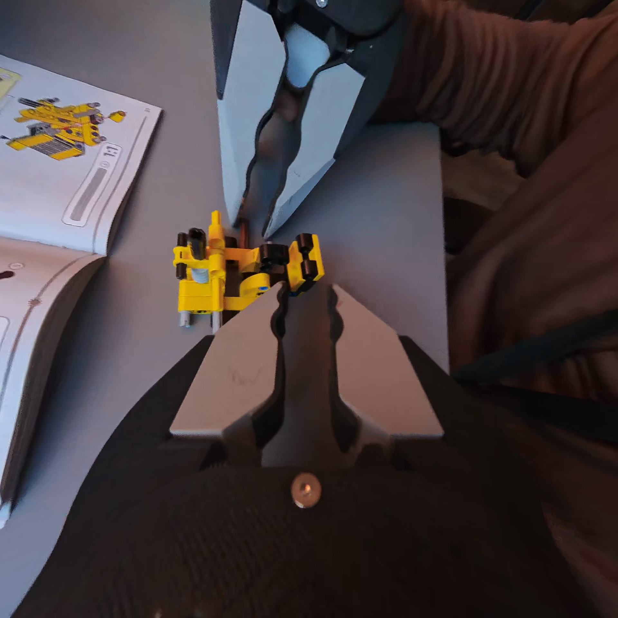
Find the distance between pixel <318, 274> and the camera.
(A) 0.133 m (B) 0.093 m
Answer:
(A) 0.133 m
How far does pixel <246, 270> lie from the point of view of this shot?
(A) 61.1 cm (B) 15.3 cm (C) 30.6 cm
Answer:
(B) 15.3 cm
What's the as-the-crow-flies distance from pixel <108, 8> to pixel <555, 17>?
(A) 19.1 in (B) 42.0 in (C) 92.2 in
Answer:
(B) 42.0 in
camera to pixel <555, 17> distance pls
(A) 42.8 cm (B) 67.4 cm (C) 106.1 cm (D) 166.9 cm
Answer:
(B) 67.4 cm
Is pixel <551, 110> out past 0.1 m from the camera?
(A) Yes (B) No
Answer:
(A) Yes
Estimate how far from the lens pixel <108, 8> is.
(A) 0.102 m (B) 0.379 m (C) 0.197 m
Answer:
(C) 0.197 m
